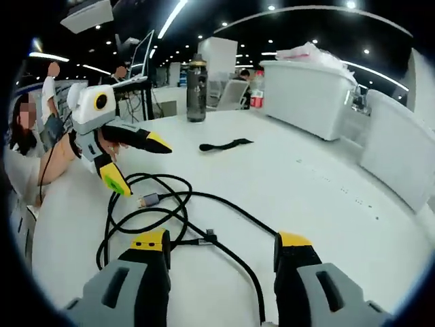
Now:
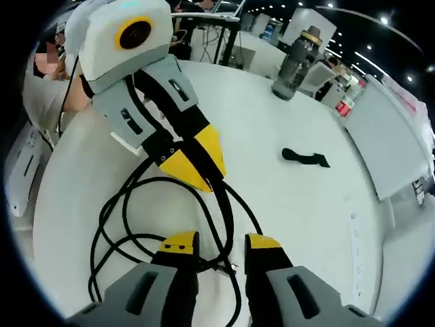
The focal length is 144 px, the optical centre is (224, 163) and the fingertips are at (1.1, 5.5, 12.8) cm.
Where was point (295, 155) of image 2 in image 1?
[213, 147]
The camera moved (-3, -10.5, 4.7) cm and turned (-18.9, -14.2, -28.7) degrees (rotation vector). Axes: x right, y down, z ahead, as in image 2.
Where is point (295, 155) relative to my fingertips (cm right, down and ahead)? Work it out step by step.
In image 1: (213, 147)
Lens distortion: small
Corrected for the turn = (213, 147) rotated by (18.9, 14.2, 28.7) degrees = (272, 102)
Disparity in y = 102 - 155 = -53 px
Pixels from centre = 102 - 163 = -61 px
Depth = (focal length * move down - pixels from centre * move ahead) / disparity = (144 * (-10.5) - (-61) * 4.7) / (-53) = (-1512 - (-286.7)) / (-53) = -1225.3 / (-53) = 23.1 cm
Right of the camera ≈ 12.3 cm
Down from the camera ≈ -1.4 cm
Offset = (right, down, depth) - fingertips = (12.3, -1.4, 23.1) - (1.1, 5.5, 12.8) = (11.2, -6.9, 10.3) cm
Between the fingers? no
